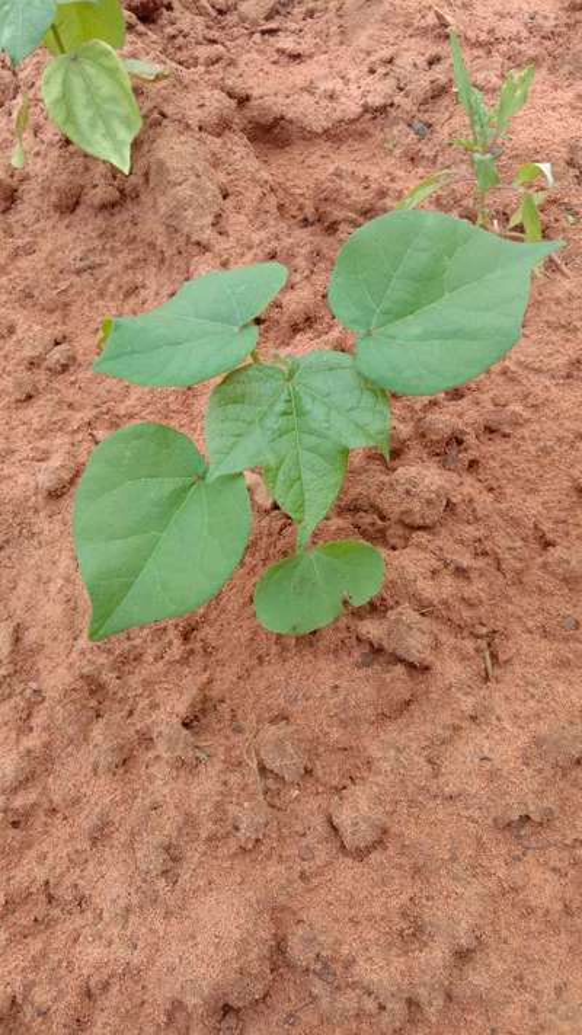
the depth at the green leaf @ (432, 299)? 43.5 centimeters
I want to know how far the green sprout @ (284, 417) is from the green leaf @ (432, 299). 6.0 centimeters
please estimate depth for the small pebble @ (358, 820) 44.0 centimeters
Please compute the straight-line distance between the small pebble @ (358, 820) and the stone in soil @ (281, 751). 3.4 centimeters
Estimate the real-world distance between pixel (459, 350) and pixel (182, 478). 9.5 centimeters
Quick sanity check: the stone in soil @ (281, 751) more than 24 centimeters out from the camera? yes
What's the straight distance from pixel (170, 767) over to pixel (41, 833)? 4.7 centimeters
